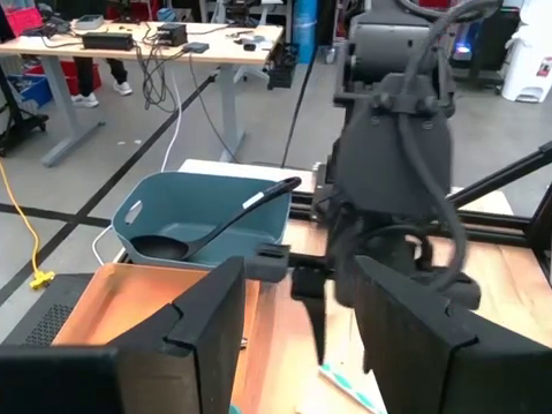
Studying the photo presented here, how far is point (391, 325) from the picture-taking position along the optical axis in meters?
0.08

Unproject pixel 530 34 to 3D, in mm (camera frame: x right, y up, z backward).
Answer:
(2218, 1507, -3297)

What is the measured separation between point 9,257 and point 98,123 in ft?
5.05

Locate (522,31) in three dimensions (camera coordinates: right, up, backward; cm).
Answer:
(218.3, 155.2, -334.9)

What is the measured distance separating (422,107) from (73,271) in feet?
6.50

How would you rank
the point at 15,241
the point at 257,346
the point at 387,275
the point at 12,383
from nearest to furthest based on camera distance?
the point at 12,383 < the point at 387,275 < the point at 257,346 < the point at 15,241

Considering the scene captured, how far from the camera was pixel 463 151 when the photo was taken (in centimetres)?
276.9

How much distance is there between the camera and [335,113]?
10.951 feet

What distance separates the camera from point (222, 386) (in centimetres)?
7.8

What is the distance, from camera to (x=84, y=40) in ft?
6.75

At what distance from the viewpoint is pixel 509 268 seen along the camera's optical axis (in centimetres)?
67.5

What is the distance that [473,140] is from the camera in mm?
2919

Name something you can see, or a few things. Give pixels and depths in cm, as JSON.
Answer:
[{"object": "teal rectangular plastic bin", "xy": [171, 213], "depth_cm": 72.6}, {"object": "orange plastic bin", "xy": [113, 306], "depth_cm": 59.0}, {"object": "black plastic ladle", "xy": [163, 247], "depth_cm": 65.2}, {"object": "wooden tabletop", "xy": [504, 301], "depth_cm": 61.6}]

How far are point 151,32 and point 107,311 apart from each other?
207.2cm

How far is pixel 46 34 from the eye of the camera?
2.22 m

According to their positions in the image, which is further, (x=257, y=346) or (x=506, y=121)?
(x=506, y=121)

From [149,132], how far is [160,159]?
46.4 centimetres

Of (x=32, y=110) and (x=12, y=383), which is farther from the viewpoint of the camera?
(x=32, y=110)
